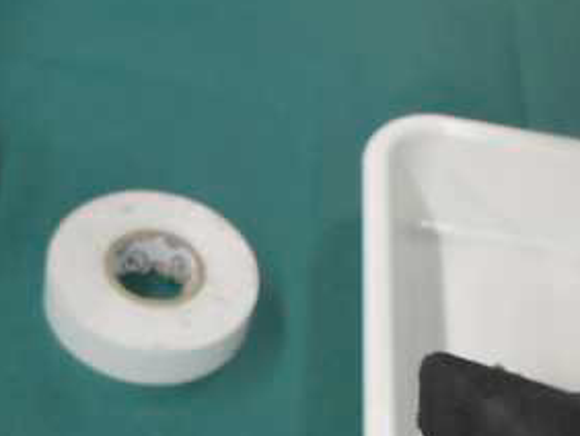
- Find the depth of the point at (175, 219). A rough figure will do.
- 49 centimeters
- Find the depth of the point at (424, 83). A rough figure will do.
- 60 centimeters
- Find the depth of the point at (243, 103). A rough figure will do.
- 57 centimeters
